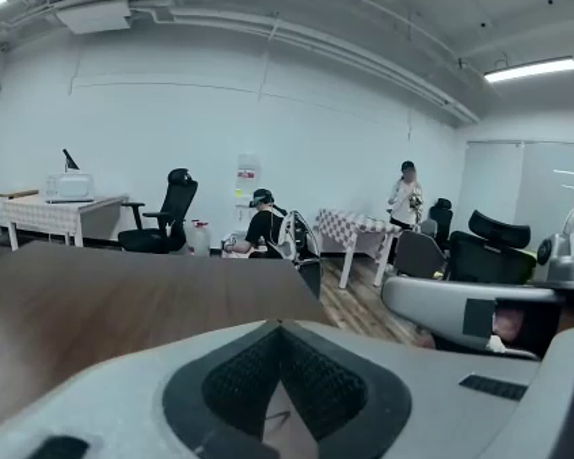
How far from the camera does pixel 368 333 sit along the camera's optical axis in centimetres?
153.2

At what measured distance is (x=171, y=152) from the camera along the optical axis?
207.9cm

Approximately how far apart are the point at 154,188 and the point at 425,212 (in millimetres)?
4191

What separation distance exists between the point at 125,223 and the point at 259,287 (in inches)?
95.46

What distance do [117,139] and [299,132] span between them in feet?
7.379

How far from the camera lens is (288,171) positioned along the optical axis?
8.236 feet

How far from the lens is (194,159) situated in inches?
85.33

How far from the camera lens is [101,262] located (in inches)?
22.84

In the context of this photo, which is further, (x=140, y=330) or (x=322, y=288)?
(x=322, y=288)

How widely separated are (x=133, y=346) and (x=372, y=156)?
10.496 ft

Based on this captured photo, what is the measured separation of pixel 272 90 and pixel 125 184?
213.0 cm

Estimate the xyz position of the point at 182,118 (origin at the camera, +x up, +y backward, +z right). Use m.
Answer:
(1.284, -2.027, -1.208)

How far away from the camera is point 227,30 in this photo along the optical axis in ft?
6.162

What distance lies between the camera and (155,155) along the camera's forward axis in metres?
2.032

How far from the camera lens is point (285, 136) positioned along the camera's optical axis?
7.902ft

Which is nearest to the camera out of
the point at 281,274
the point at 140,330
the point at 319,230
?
the point at 140,330

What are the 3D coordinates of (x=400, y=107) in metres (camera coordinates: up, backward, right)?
(1.928, -2.773, 1.857)

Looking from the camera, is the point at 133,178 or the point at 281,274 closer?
the point at 281,274

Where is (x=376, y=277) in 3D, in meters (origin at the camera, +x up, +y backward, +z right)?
(-0.575, -2.318, 1.060)

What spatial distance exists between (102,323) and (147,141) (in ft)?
7.754

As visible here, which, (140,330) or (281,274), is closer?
(140,330)

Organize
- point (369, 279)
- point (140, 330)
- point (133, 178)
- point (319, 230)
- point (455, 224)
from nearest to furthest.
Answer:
point (140, 330), point (133, 178), point (369, 279), point (319, 230), point (455, 224)

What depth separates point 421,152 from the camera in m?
3.026
